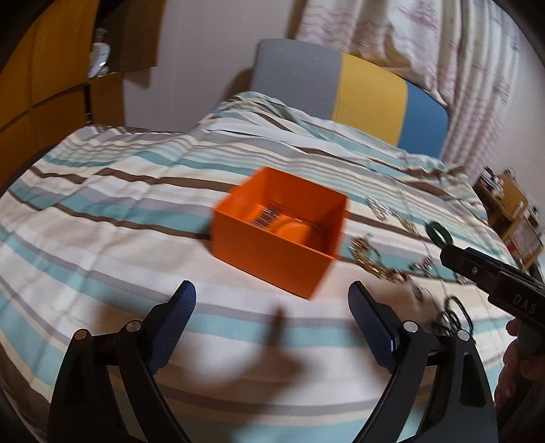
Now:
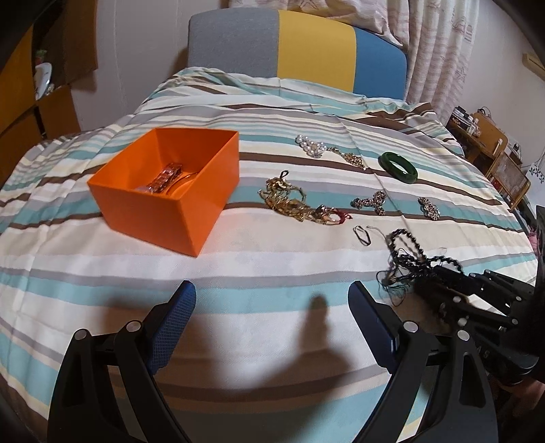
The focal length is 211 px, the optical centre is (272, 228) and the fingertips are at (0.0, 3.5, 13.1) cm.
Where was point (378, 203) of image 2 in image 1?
[425, 268]
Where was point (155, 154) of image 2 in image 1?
[260, 192]
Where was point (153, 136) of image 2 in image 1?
[264, 175]
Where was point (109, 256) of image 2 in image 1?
[216, 285]
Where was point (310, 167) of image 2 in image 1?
[381, 230]
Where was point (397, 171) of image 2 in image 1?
[439, 240]
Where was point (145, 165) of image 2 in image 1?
[253, 201]
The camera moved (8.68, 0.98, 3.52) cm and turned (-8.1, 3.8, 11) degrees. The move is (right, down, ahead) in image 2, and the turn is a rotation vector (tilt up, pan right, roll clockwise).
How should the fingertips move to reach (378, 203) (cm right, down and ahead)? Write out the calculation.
Match in image 1: (425, 268)
Lens distortion: too large to triangulate
Depth ≈ 22.4 cm
Right of the camera ≈ 12.4 cm
Down from the camera ≈ -2.9 cm
From the fingertips = (right, down, depth) − fingertips = (12.4, -2.9, 22.4) − (0.0, 3.5, 13.1) = (12.4, -6.4, 9.3) cm
Would closing now pinch that exact spot? no
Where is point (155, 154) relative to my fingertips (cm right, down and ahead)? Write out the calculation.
Match in image 1: (260, 192)
Lens distortion: too large to triangulate
Depth ≈ 19.0 cm
Right of the camera ≈ -12.5 cm
Down from the camera ≈ -7.9 cm
From the fingertips = (right, down, depth) − fingertips = (-12.5, -7.9, 19.0) − (0.0, 3.5, 13.1) = (-12.5, -11.4, 5.9) cm
Would closing now pinch that exact spot? no
